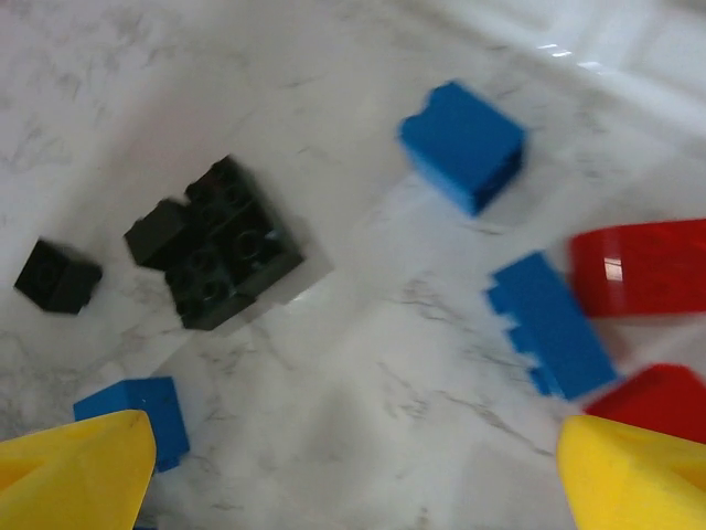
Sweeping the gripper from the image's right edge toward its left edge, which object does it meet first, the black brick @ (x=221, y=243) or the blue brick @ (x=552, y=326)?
The blue brick.

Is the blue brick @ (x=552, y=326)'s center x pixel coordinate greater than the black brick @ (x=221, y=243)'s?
Yes.

